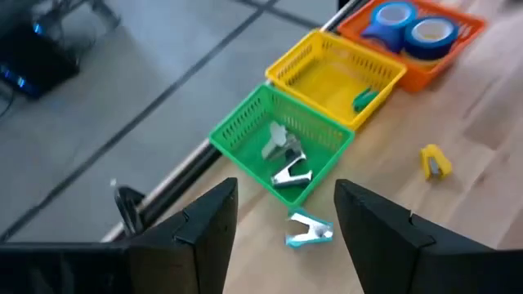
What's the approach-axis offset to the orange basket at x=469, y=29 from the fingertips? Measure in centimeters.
27.9cm
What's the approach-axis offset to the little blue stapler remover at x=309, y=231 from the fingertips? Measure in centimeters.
15.7cm
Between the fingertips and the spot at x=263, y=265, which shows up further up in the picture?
the fingertips
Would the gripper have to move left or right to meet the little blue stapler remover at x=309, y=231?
right
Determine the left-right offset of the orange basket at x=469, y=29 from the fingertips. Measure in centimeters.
25.8cm right
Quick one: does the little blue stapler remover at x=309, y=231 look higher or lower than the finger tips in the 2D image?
lower
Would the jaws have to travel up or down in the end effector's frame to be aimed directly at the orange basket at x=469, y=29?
up
